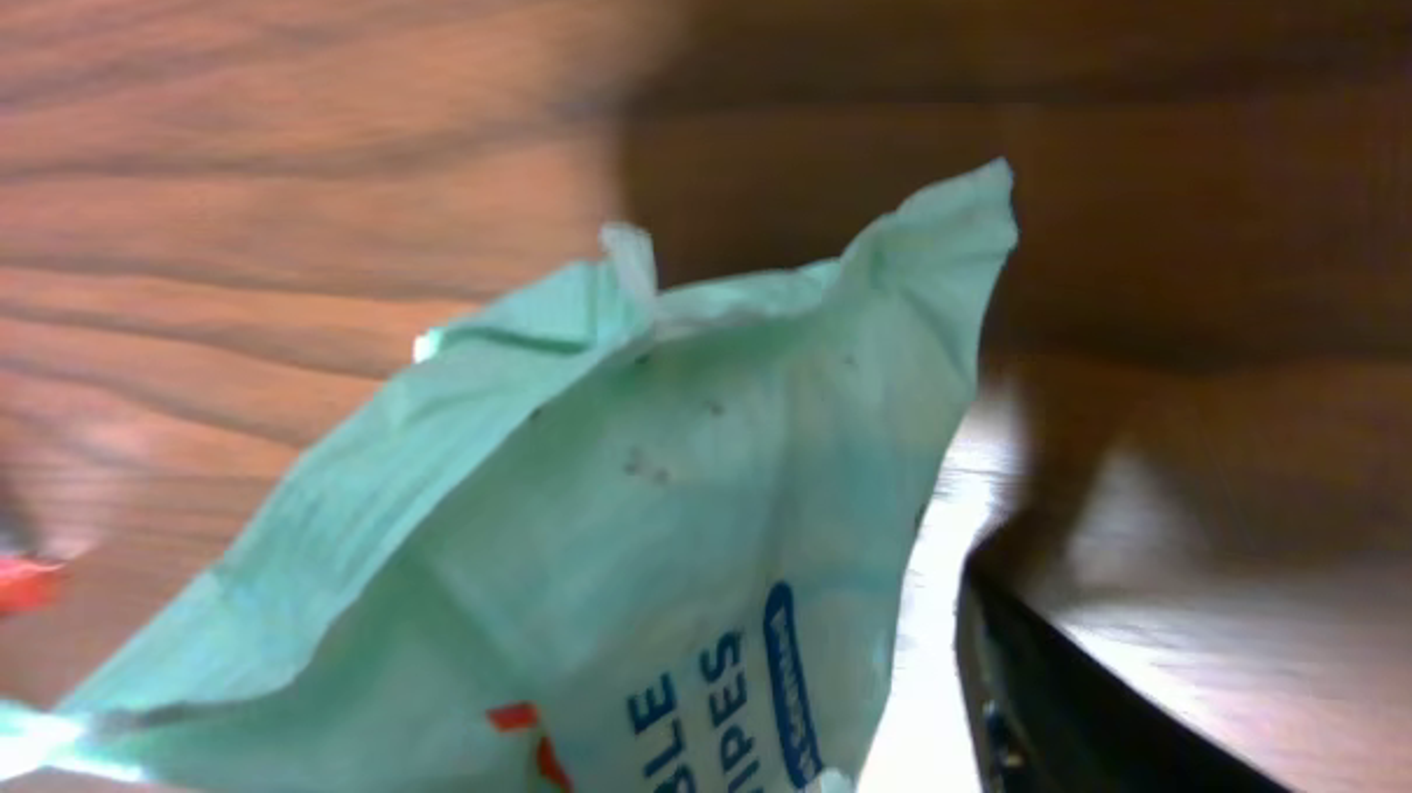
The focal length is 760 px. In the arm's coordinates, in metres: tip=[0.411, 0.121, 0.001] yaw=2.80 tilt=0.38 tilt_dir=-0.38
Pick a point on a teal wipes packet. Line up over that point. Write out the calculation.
Teal wipes packet: pixel (551, 591)
Spot straight below the gripper: (775, 581)
Gap right in the image ≈ -0.005 m
Gap up in the image ≈ 0.029 m
Image right, in the arm's axes = (cos(yaw), sin(yaw)) = (cos(2.80), sin(2.80)) = (-0.942, 0.335)
Image up, in the arm's axes = (-sin(yaw), cos(yaw)) = (-0.335, -0.942)
Move = gap right * image right + gap up * image up = -0.005 * (-0.942, 0.335) + 0.029 * (-0.335, -0.942) = (-0.005, -0.029) m
New position = tip + move = (0.411, 0.121) + (-0.005, -0.029) = (0.406, 0.092) m
Distance to move = sqrt((-0.005)^2 + (-0.029)^2) = 0.029 m
Already lined up (within 0.02 m)? 0.029 >= 0.02, so no
